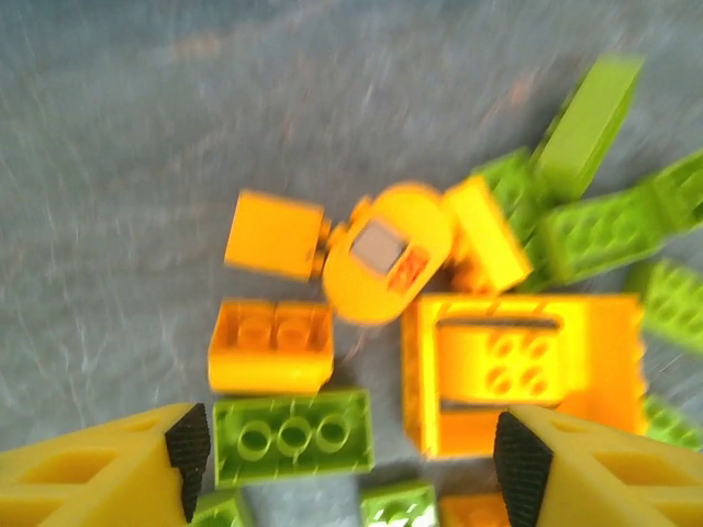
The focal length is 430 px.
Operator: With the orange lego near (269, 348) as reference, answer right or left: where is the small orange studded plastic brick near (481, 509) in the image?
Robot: Right.
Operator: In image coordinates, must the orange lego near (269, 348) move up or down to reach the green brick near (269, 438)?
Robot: Down.
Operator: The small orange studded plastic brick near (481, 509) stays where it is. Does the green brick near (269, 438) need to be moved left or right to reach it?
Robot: Right.
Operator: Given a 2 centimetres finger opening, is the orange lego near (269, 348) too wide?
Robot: Yes.
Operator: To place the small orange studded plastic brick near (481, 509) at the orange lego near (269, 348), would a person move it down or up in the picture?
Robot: Up.
